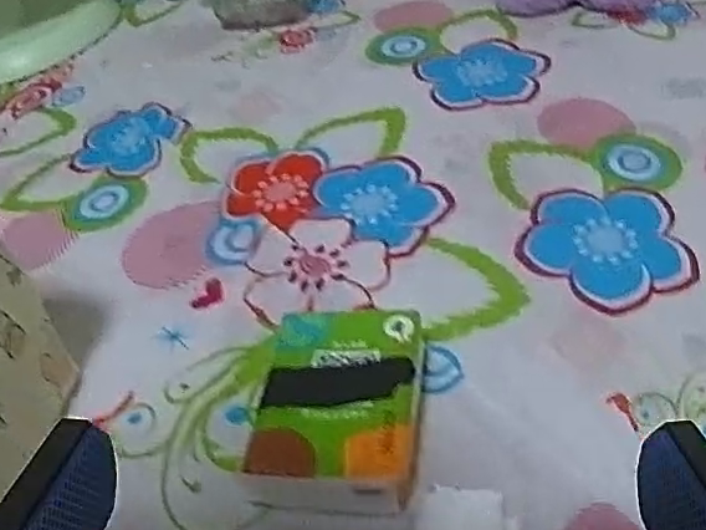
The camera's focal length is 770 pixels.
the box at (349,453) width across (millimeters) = 53
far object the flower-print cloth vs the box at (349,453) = flower-print cloth
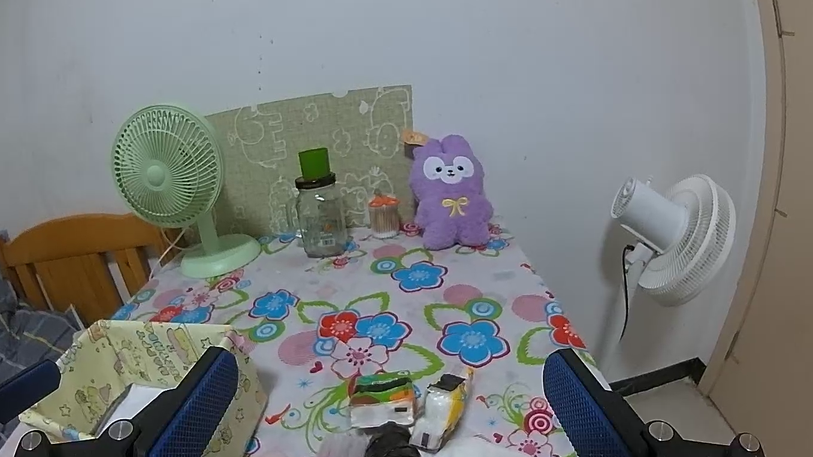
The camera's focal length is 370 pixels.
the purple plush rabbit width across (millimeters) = 121
